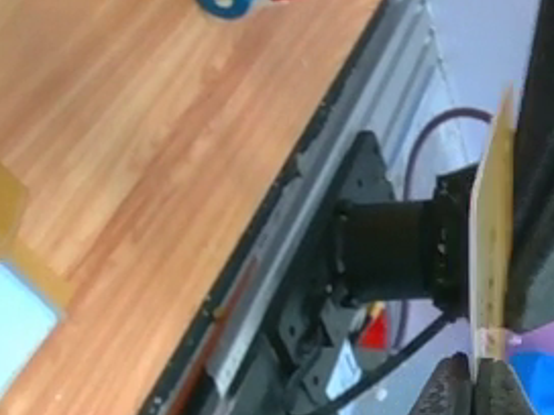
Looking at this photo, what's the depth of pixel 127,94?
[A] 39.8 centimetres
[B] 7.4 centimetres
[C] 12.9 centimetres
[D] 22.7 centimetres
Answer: [A]
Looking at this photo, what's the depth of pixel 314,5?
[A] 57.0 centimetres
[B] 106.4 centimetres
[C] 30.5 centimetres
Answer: [A]
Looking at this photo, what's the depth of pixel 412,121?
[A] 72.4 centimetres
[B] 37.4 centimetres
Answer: [A]
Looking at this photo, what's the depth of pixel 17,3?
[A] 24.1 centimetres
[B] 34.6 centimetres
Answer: [B]
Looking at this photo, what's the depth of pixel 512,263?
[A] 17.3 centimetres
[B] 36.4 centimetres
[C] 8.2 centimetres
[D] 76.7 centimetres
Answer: [A]
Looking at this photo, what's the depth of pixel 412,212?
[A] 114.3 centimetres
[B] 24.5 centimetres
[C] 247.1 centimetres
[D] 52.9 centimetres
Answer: [D]
